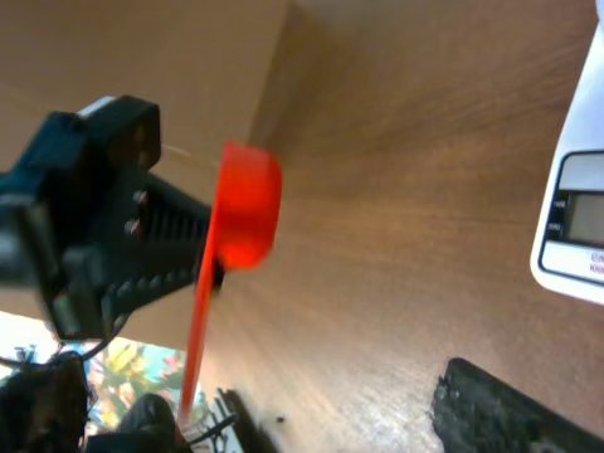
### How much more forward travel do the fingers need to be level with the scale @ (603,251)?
Approx. 7.6 cm.

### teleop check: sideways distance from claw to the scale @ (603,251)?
13.7 cm to the right, more or less.

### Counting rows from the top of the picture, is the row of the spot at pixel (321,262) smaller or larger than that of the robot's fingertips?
The row number is smaller for the spot at pixel (321,262).

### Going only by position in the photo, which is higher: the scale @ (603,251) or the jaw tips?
In the photo, the scale @ (603,251) appears higher than the jaw tips.

